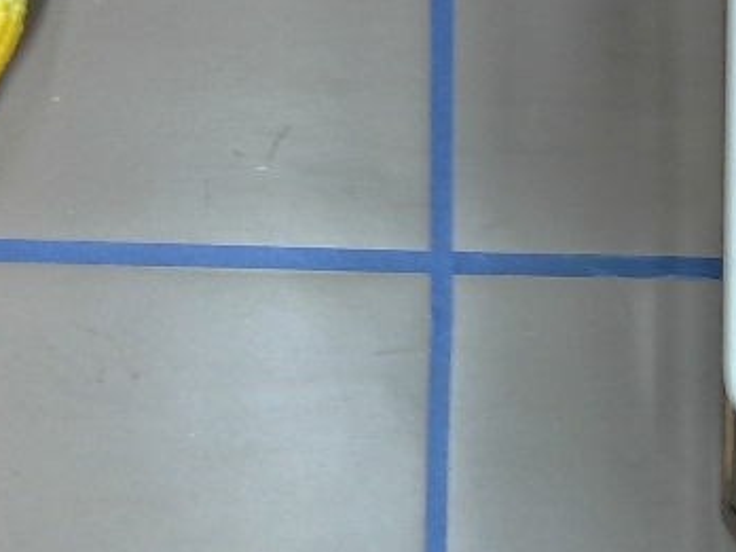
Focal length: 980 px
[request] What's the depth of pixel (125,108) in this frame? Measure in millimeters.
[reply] 425
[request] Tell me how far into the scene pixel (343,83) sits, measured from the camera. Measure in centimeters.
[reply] 41.6
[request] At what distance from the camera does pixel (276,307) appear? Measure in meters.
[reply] 0.435
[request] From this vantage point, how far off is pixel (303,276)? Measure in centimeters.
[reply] 43.2
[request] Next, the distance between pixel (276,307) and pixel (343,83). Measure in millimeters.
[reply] 101
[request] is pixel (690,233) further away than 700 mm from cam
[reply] No.
